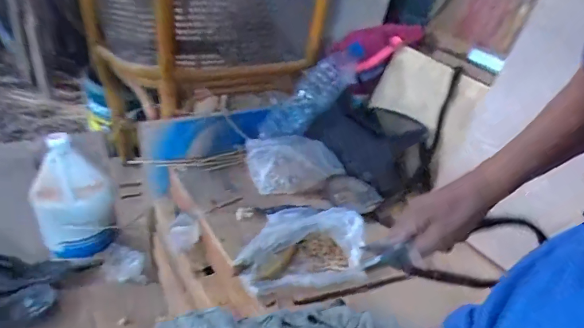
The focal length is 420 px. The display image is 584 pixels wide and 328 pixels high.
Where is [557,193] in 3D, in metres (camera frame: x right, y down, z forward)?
(0.314, 0.035, 0.495)

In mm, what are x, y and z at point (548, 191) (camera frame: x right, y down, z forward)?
(305, 33, 498)

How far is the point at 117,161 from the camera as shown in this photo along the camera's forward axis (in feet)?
4.783

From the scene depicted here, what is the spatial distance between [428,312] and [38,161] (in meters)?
1.169

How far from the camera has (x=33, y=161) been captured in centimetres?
121.9

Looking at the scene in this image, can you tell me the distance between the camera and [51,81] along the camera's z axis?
201.3 centimetres

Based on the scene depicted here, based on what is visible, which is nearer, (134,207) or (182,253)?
(182,253)

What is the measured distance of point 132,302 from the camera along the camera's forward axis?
33.64 inches

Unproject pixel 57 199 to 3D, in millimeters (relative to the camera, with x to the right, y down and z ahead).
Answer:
(-481, 72, 856)

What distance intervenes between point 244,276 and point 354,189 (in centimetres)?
28.5

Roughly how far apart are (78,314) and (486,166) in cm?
77.2

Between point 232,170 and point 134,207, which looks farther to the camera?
point 134,207

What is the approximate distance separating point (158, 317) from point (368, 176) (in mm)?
504

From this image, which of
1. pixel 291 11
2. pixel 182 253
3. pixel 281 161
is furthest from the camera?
pixel 291 11

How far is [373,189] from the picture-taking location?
0.744 meters

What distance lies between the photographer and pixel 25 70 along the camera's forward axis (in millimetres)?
2297

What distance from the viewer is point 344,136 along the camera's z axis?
0.804 meters

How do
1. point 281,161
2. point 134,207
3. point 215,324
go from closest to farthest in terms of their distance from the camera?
point 215,324, point 281,161, point 134,207

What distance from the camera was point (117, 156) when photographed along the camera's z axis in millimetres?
1438

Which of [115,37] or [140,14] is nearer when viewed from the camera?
[140,14]

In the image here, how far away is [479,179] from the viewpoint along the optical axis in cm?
44.4

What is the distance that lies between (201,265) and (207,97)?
0.430 m

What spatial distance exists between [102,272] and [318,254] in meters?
0.543
